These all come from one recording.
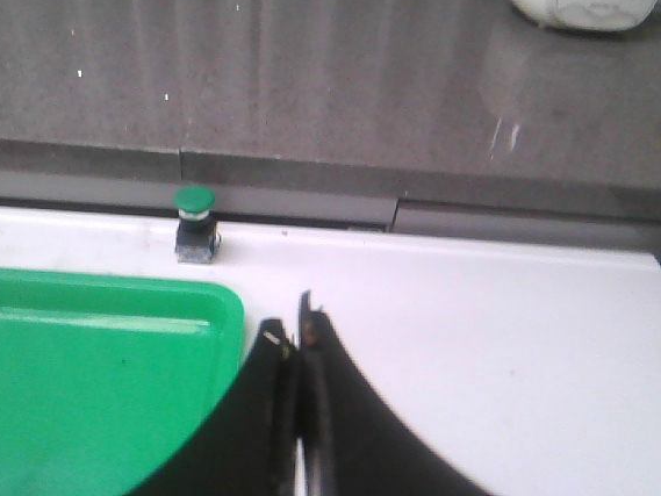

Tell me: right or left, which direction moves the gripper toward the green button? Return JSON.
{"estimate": "left"}
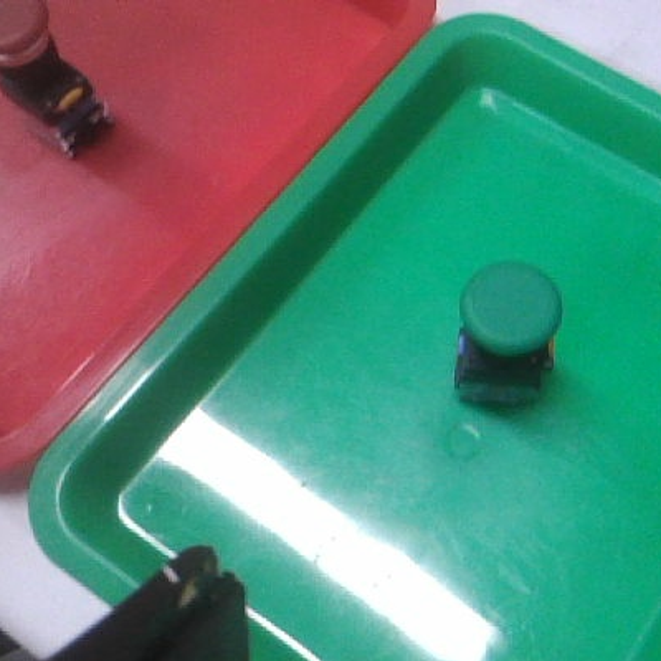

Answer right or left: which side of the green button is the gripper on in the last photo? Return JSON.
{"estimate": "left"}
